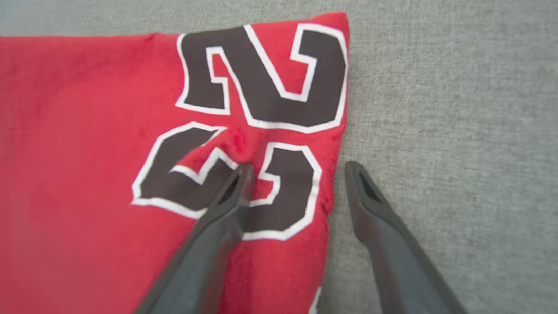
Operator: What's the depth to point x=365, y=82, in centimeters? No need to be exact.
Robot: Approximately 11 centimeters
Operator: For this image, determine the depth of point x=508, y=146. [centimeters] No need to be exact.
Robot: Approximately 8 centimeters
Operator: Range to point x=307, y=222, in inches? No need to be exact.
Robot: Approximately 4 inches
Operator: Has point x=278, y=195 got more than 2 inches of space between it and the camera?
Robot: Yes
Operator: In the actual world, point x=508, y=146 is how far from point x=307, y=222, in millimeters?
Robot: Approximately 75 millimeters
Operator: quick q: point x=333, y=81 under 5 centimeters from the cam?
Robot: No
